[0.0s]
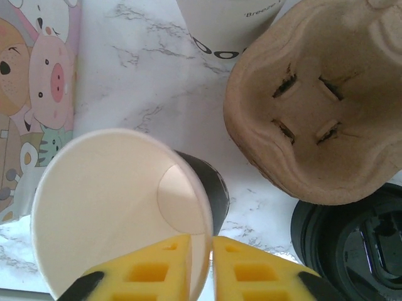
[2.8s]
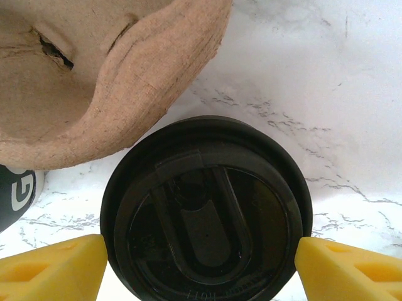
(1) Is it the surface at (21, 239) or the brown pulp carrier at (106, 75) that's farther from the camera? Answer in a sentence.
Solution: Measured from the camera, the farther of the surface at (21, 239) and the brown pulp carrier at (106, 75) is the surface at (21, 239).
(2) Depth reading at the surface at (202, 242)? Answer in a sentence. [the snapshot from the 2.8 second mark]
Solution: The distance between the lens and the surface at (202, 242) is 91 mm.
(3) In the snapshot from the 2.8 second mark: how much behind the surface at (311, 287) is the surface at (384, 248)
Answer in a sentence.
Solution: The difference in camera distance, the surface at (384, 248) minus the surface at (311, 287), is 72 mm.
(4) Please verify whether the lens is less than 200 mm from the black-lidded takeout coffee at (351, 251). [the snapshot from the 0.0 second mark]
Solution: yes
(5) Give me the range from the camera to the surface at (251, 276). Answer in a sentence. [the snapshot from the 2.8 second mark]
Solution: Seen from the camera, the surface at (251, 276) lies at a depth of 96 mm.
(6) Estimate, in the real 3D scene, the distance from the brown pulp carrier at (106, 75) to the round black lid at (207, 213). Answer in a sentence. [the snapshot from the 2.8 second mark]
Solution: The real-world distance between the brown pulp carrier at (106, 75) and the round black lid at (207, 213) is approximately 56 mm.
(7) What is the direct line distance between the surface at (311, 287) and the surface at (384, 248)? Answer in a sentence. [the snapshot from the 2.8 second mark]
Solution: A string stretched from the surface at (311, 287) to the surface at (384, 248) would measure 107 mm.
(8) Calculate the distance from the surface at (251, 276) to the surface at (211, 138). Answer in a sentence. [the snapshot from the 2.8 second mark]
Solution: Measured in 3D, the distance from the surface at (251, 276) to the surface at (211, 138) is 56 mm.
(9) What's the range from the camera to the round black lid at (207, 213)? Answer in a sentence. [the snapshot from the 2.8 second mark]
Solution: The picture puts the round black lid at (207, 213) at a depth of 89 mm.
